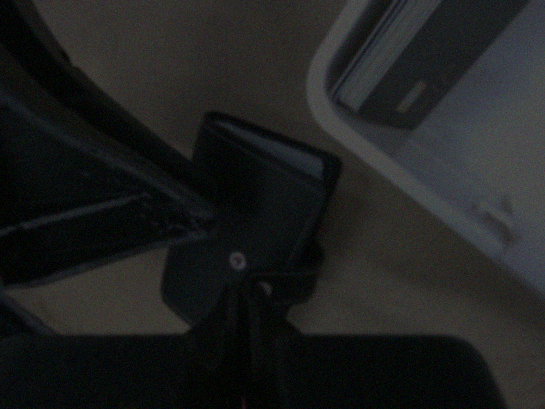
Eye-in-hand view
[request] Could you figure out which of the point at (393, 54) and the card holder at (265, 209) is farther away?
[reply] The card holder at (265, 209)
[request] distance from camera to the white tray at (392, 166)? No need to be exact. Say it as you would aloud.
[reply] Ten centimetres
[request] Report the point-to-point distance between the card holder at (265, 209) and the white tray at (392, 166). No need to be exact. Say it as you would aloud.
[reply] Seven centimetres
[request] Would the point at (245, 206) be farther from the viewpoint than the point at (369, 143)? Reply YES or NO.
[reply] YES
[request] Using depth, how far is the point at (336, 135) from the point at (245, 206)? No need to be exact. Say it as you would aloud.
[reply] Seven centimetres
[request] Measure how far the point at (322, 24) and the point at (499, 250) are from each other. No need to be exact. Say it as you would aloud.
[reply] Twelve centimetres
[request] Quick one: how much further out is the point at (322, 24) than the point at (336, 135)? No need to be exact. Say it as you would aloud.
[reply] Five centimetres
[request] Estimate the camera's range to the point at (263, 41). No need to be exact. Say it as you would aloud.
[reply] Seventeen centimetres
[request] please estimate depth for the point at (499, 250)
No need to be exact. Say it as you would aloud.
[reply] Nine centimetres
